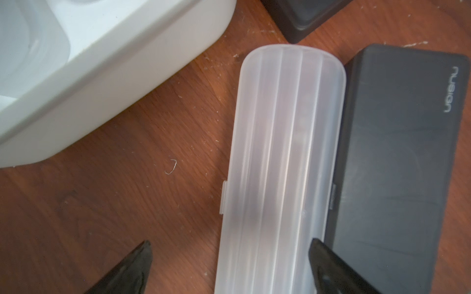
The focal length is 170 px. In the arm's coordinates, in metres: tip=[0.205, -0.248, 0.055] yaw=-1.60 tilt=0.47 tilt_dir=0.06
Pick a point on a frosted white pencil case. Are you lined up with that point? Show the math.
Frosted white pencil case: pixel (280, 165)
Where the gripper would land: (234, 216)
Error right in the picture ≈ 0.038 m
Error up in the picture ≈ 0.040 m
Picture right, in the arm's axes = (cos(yaw), sin(yaw)) = (cos(-1.60), sin(-1.60)) = (-0.029, -1.000)
Picture up, in the arm's axes = (-sin(yaw), cos(yaw)) = (1.000, -0.029)
Move = error right × picture right + error up × picture up = 0.038 × (-0.029, -1.000) + 0.040 × (1.000, -0.029) = (0.039, -0.039) m
Goal = tip + move = (0.205, -0.248) + (0.039, -0.039) = (0.244, -0.287) m
Distance to move = √(0.039² + (-0.039)²) = 0.055 m
Lined up (within 0.02 m)? 0.055 ≥ 0.02, so no
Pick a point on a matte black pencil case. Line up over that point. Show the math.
Matte black pencil case: pixel (398, 165)
Where the gripper would land: (234, 216)
Error right in the picture ≈ 0.108 m
Error up in the picture ≈ 0.041 m
Picture right, in the arm's axes = (cos(yaw), sin(yaw)) = (cos(-1.60), sin(-1.60)) = (-0.029, -1.000)
Picture up, in the arm's axes = (-sin(yaw), cos(yaw)) = (1.000, -0.029)
Move = error right × picture right + error up × picture up = 0.108 × (-0.029, -1.000) + 0.041 × (1.000, -0.029) = (0.038, -0.109) m
Goal = tip + move = (0.205, -0.248) + (0.038, -0.109) = (0.243, -0.357) m
Distance to move = √(0.038² + (-0.109)²) = 0.115 m
Lined up already (within 0.02 m)? 0.115 ≥ 0.02, so no
